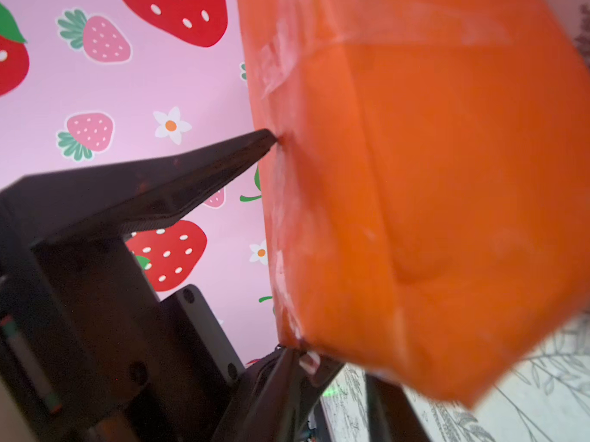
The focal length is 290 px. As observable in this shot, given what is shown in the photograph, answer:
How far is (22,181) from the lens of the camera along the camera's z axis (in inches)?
3.86

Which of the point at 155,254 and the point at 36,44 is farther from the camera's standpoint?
the point at 155,254

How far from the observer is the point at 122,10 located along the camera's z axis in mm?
492

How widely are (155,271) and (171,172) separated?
63.0 cm

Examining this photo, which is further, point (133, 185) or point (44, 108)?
point (44, 108)

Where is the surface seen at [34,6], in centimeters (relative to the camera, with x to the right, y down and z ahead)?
(-38.9, -30.5, 47.5)

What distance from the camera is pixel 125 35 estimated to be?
50.5 cm

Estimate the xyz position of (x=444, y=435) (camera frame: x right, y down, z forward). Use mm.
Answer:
(79, 105, 150)

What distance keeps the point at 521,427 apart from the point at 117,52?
2.139 ft

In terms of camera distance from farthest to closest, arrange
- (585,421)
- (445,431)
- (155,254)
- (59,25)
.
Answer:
(155,254) → (59,25) → (445,431) → (585,421)

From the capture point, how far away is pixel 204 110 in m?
0.569

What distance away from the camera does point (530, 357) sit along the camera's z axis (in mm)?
94

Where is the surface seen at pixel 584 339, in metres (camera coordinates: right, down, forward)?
(0.085, 0.032, 0.076)

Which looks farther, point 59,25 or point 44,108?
point 44,108

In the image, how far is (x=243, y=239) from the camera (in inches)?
27.12

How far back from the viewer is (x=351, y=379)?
0.968ft

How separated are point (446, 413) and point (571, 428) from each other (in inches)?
2.80

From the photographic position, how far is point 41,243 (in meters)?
0.094

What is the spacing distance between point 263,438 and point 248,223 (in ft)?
2.024

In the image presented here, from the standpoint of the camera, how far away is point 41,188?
0.324ft

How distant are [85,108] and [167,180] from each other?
21.94 inches

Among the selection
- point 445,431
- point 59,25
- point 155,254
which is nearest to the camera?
point 445,431
